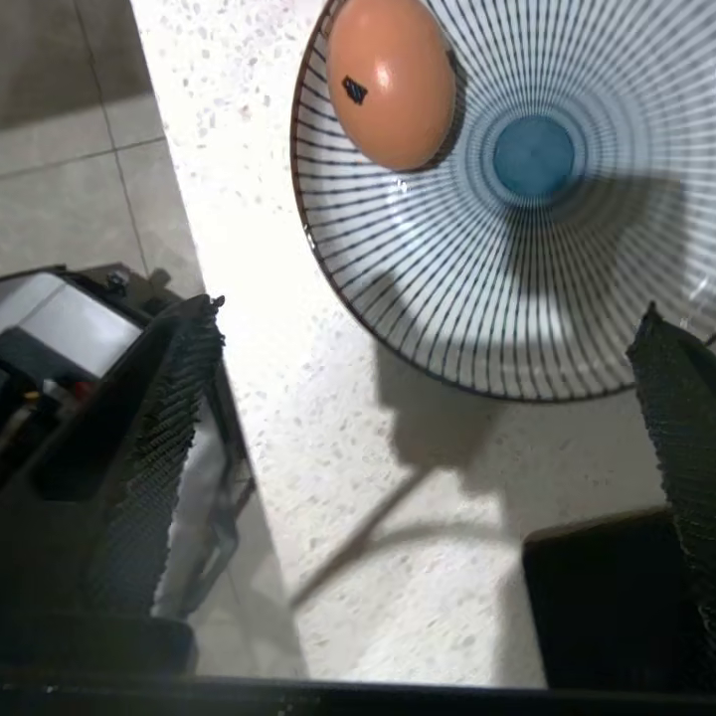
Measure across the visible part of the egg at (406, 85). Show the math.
Actual span ≈ 4.0 cm
Edge pixels: (329, 85), (454, 85)
Span in pixels = 454 - 329 = 125 px
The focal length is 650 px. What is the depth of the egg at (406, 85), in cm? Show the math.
Depth = focal length × actual span / span in pixels = 650 × 4.0 / 125 = 20.8 cm
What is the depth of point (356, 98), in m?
0.206
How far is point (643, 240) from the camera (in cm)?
24.1
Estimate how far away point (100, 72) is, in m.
1.035
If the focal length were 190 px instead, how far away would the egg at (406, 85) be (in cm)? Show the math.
Depth = focal length × actual span / span in pixels = 190 × 4.0 / 125 = 6.1 cm
